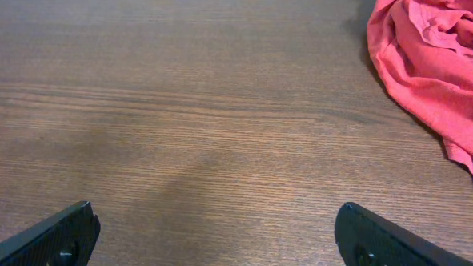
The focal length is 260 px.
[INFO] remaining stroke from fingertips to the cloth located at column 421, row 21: 0.214 m
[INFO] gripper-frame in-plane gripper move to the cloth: 0.211 m to the right; 0.055 m up
